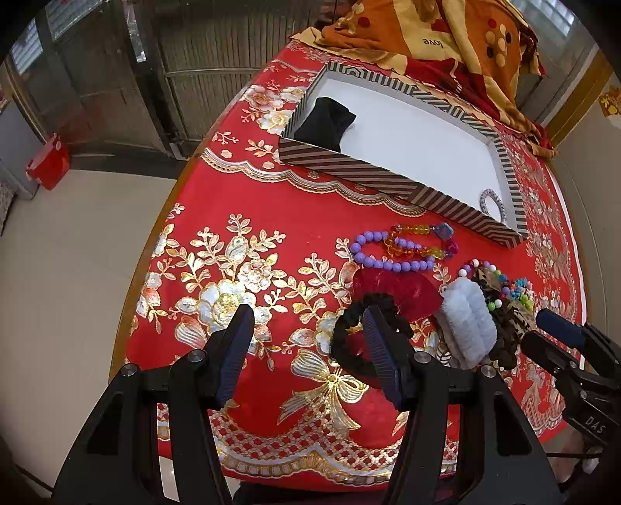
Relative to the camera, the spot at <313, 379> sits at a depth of 0.18 m.
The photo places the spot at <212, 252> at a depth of 0.20 m.
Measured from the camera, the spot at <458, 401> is 0.06 m away.
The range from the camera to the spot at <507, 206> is 0.26 m.
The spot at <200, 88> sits 0.78 m from the camera.
